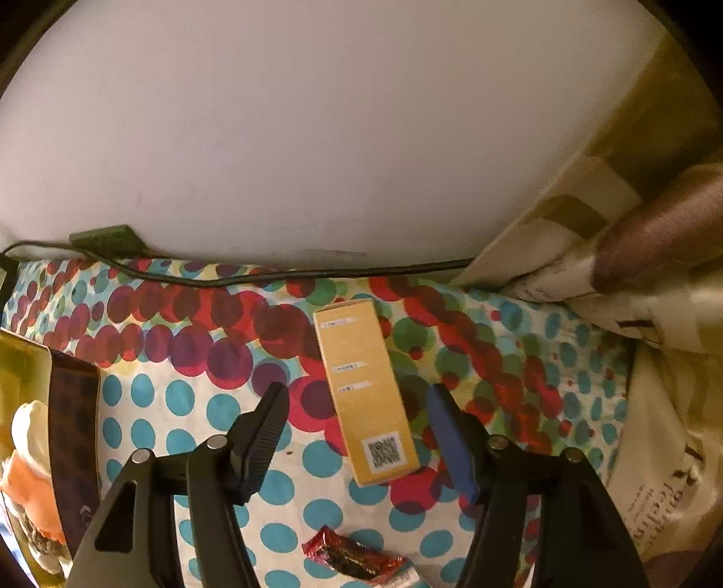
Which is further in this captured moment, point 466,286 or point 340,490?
point 466,286

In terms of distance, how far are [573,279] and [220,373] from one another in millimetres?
236

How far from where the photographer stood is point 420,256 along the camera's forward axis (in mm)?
182

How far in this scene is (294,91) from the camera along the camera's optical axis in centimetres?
8.4

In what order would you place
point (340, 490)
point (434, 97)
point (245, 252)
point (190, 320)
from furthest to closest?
1. point (245, 252)
2. point (190, 320)
3. point (340, 490)
4. point (434, 97)

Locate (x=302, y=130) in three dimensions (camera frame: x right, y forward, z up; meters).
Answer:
(-0.025, 0.104, 0.082)

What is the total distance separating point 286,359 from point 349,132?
0.134m

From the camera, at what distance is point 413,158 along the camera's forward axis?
0.116 metres

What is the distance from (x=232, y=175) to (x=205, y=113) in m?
0.042

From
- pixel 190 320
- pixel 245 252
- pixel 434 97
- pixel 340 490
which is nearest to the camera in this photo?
pixel 434 97

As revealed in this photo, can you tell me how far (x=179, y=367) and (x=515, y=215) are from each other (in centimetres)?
23.7

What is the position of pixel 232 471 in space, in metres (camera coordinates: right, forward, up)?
(-0.036, 0.064, -0.046)

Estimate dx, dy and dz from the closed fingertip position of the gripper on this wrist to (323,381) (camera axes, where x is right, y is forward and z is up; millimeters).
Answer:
(-21, 37, -8)

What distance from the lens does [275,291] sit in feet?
0.600

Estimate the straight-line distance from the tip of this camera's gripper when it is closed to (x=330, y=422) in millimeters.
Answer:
46

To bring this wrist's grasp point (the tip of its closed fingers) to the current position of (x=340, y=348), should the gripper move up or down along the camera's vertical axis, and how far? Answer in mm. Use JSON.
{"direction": "up", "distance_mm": 18}

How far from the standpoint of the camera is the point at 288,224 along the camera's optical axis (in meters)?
0.164

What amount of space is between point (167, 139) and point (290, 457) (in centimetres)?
19.3

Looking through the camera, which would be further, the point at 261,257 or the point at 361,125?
the point at 261,257

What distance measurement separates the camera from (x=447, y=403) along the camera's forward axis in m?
0.096

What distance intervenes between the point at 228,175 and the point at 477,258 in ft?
0.504

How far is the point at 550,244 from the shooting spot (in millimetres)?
139

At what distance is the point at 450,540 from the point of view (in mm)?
135

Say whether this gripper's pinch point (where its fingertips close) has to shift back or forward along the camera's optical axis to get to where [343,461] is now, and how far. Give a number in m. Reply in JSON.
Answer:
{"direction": "forward", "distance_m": 0.021}

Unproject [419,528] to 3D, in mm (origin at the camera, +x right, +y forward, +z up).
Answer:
(41, 138, -141)

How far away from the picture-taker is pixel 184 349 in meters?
0.162

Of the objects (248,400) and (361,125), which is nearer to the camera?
(361,125)
